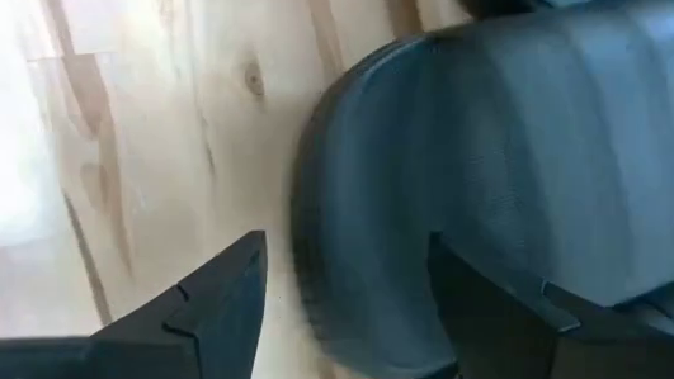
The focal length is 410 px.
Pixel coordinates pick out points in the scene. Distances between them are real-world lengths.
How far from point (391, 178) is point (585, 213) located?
0.064 metres

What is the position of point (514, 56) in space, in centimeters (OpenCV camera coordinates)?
(5.7, -4.3, 13.4)

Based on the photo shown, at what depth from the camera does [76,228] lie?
0.491 ft

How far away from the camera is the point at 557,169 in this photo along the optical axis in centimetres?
13.5

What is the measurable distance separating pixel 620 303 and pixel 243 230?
5.91 inches

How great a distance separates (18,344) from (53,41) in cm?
15.3

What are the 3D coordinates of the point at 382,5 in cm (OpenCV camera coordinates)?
(2.4, -9.6, 21.2)

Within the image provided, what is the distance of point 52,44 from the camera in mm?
146

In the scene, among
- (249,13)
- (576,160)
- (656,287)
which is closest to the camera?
(576,160)

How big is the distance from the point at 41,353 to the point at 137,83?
14.9 centimetres

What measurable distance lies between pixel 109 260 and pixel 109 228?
1.2 centimetres

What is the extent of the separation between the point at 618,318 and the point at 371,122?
0.313 ft

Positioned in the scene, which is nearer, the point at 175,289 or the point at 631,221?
the point at 175,289

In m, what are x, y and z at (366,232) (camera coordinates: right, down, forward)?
(0.010, 0.015, 0.145)

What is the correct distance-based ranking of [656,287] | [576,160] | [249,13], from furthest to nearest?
[249,13], [656,287], [576,160]

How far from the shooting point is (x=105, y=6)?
154mm

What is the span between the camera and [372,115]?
0.478 feet

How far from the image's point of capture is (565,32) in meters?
0.139

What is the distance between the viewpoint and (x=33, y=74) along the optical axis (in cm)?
14.3

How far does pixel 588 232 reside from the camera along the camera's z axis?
0.457 feet

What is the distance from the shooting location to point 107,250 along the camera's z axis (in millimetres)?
154

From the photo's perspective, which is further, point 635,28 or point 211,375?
point 635,28
